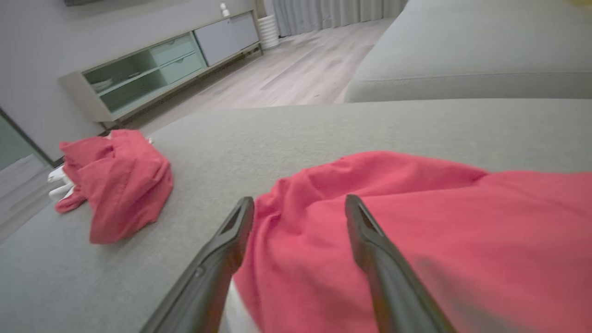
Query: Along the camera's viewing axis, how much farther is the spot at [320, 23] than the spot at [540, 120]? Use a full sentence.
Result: In this image, the spot at [320, 23] is behind the spot at [540, 120] by roughly 3064mm.
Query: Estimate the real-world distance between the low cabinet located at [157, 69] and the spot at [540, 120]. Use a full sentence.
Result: Measured point to point, the low cabinet located at [157, 69] and the spot at [540, 120] are 2260mm apart.
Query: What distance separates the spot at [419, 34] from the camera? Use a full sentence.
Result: The z-distance from the camera to the spot at [419, 34] is 569mm.
